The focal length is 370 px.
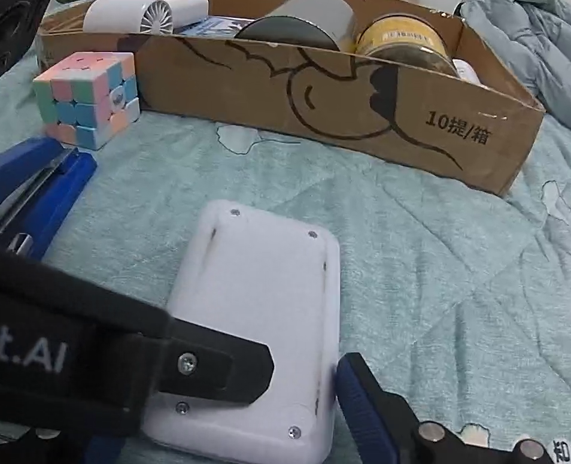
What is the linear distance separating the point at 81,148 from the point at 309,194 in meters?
0.162

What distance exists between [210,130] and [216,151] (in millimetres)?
26

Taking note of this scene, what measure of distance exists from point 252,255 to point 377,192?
0.100 metres

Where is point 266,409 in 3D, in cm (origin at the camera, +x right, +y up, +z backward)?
(-0.5, -5.7, -10.9)

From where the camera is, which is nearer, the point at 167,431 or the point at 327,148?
the point at 167,431

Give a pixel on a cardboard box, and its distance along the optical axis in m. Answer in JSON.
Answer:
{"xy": [295, 96], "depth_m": 0.227}

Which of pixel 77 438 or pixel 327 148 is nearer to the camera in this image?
pixel 77 438

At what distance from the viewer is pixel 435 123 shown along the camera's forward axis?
21.3 cm

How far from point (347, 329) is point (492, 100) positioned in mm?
167

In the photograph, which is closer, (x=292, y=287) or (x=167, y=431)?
(x=167, y=431)

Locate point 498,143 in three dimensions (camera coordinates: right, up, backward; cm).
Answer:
(14.2, 6.0, -20.9)

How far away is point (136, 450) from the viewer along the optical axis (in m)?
0.104

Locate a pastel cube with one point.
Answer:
(89, 96)

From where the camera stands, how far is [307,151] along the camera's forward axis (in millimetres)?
237

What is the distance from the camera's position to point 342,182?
0.217 meters

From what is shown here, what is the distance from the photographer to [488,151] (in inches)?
8.44

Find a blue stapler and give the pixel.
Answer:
[26, 186]

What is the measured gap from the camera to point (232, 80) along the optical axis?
22.9cm

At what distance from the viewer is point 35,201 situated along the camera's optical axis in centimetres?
16.4

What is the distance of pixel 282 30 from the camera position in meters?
0.216
